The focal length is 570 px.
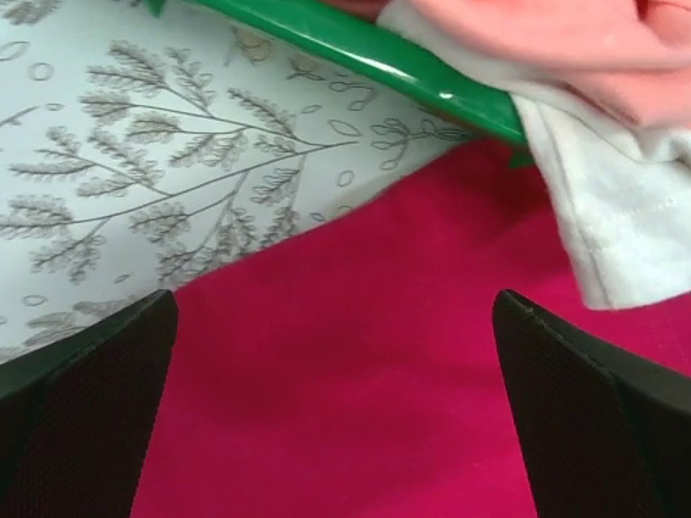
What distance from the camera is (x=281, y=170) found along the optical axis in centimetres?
19.1

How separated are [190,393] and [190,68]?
0.11 meters

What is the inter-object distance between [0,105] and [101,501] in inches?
5.33

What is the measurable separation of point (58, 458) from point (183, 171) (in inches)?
4.54

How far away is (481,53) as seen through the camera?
0.12 meters

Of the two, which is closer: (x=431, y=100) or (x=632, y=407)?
(x=632, y=407)

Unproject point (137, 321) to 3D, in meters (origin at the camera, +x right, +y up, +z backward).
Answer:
(-0.045, -0.013, -0.122)

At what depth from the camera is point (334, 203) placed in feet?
0.64

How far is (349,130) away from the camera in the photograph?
0.19 metres

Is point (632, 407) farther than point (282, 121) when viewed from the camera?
No

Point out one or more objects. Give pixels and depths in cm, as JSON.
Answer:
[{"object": "crimson-magenta soft cloth t-shirt", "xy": [367, 456], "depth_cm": 20.4}, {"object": "green plastic tray", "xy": [310, 19], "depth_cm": 12.6}]

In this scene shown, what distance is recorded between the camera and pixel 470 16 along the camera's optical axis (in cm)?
10.7

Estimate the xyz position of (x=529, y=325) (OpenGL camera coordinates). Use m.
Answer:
(0.040, -0.015, -0.125)

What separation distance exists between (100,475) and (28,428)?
0.095 ft

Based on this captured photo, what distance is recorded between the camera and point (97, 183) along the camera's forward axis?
184mm

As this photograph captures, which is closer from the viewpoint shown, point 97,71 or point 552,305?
point 97,71

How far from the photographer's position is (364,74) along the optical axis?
13.1cm

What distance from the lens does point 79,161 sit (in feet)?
0.60
